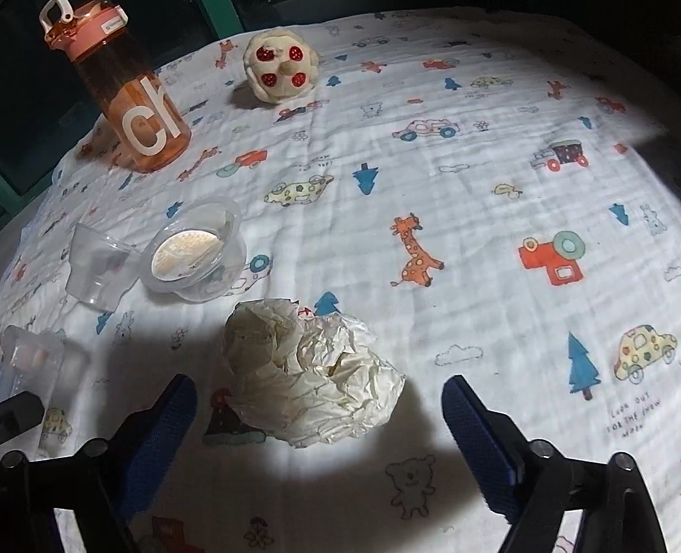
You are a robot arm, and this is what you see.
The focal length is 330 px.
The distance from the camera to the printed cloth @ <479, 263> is 16.3 cm.
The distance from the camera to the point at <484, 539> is 9.0 cm.
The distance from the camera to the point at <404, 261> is 17.4 cm.
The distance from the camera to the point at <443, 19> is 40.5 cm.
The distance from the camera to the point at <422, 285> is 16.4 cm.
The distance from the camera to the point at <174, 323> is 18.5 cm.
